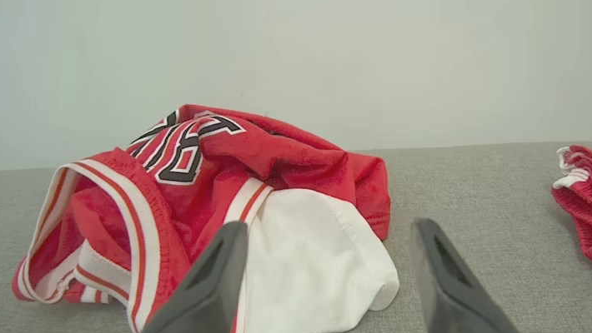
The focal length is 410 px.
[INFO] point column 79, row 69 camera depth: 69 cm
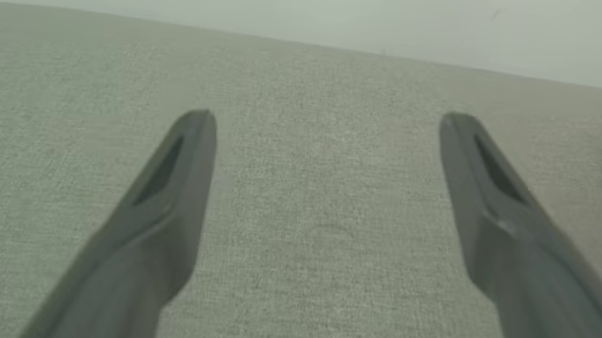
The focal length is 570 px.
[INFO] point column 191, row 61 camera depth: 40 cm
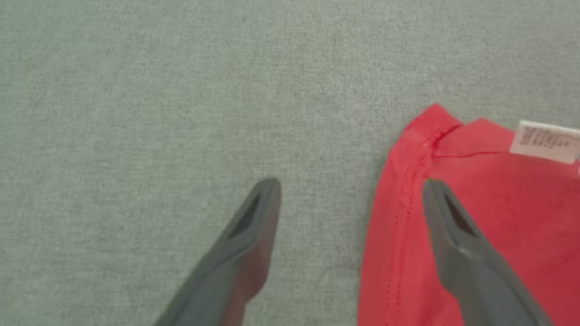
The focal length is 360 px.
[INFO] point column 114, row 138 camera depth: 19 cm
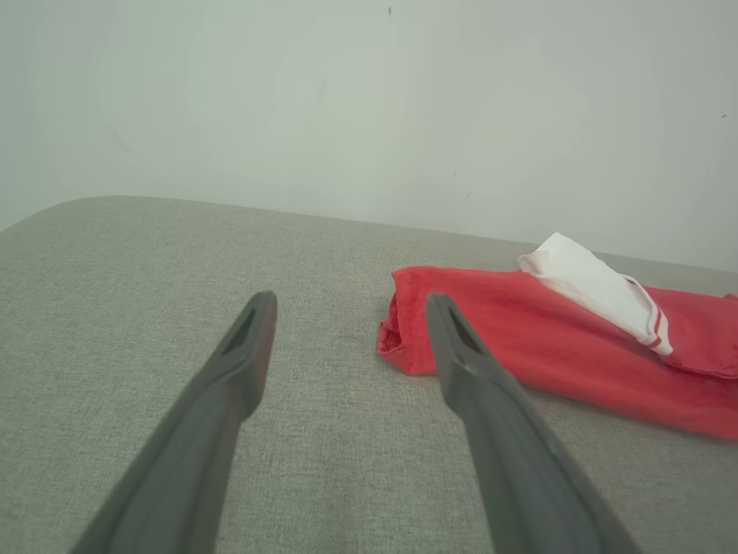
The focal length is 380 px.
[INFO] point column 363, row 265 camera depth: 35 cm
